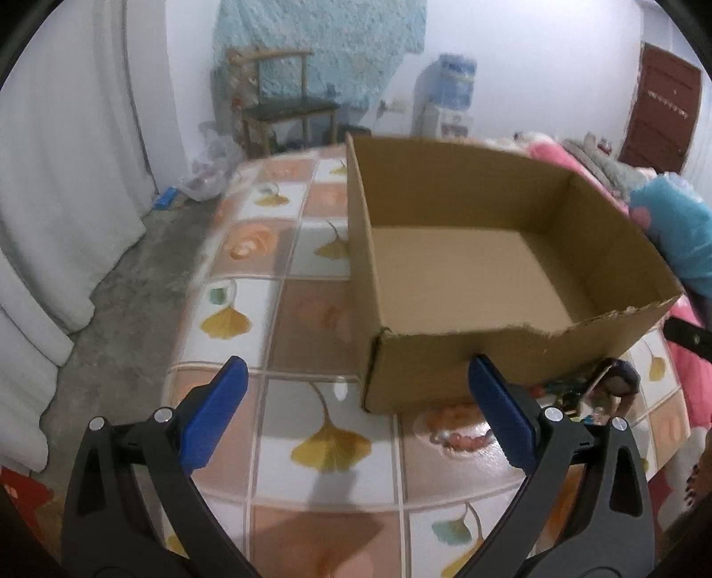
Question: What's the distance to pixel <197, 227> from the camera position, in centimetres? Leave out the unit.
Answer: 105.8

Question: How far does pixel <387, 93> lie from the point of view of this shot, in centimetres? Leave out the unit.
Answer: 150.6

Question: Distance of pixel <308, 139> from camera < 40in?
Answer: No.

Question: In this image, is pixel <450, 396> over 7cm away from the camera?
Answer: Yes.

